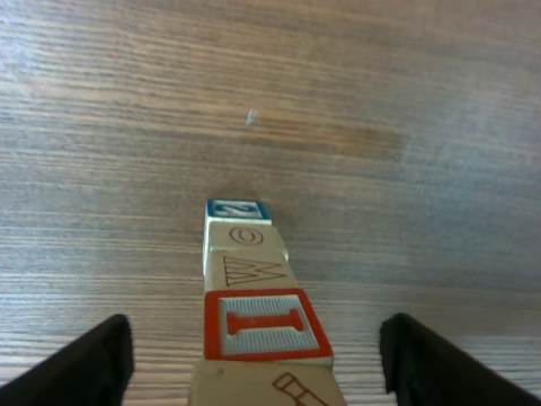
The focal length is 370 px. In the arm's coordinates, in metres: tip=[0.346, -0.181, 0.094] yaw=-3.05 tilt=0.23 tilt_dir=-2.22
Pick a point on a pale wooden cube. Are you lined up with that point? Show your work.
Pale wooden cube: pixel (231, 382)
Where the gripper would land: (259, 333)
Error right in the picture ≈ -0.010 m
Error up in the picture ≈ 0.004 m
Picture right, in the arm's axes = (cos(yaw), sin(yaw)) = (cos(-3.05), sin(-3.05)) = (-0.996, -0.091)
Picture up, in the arm's axes = (-sin(yaw), cos(yaw)) = (0.091, -0.996)
Move = error right × picture right + error up × picture up = -0.010 × (-0.996, -0.091) + 0.004 × (0.091, -0.996) = (0.010, -0.003) m
Target = tip + move = (0.346, -0.181) + (0.010, -0.003) = (0.356, -0.184) m
Distance to move = √(0.010² + (-0.003)²) = 0.010 m
Lined up (within 0.02 m)? 0.010 < 0.02, so yes
